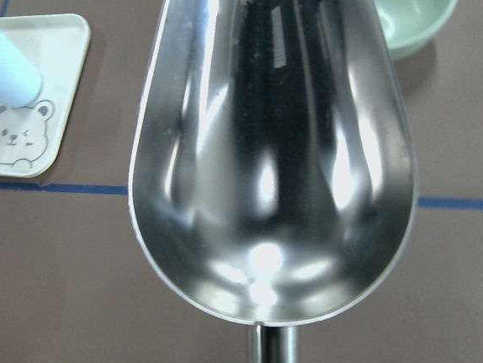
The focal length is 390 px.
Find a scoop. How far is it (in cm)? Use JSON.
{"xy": [273, 167], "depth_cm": 17.2}
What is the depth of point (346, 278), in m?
0.154
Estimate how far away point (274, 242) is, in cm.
16.7
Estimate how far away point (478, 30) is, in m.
0.386
